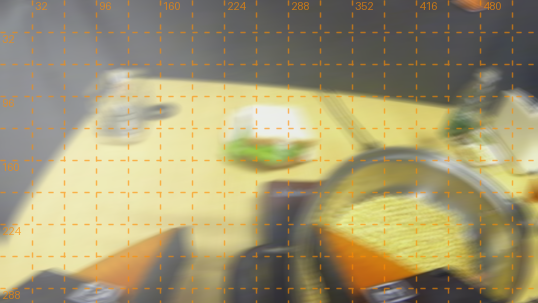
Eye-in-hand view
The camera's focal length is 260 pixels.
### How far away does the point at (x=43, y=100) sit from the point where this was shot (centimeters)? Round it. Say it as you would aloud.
fifty-six centimetres

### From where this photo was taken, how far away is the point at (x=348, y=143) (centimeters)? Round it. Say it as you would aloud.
fifty-one centimetres

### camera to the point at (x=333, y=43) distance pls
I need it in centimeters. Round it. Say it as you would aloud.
fifty-seven centimetres

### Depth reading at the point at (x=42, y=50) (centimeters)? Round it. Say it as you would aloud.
forty-seven centimetres

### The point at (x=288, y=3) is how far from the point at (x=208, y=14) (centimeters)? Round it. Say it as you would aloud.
nineteen centimetres

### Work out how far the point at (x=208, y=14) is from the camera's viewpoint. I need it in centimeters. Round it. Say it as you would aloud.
forty-nine centimetres

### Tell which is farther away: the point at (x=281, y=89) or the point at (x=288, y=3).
the point at (x=281, y=89)

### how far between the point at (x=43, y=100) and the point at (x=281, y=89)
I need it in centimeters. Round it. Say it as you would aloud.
seventy-eight centimetres

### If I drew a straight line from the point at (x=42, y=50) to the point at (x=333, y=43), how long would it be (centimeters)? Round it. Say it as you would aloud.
eighty-six centimetres

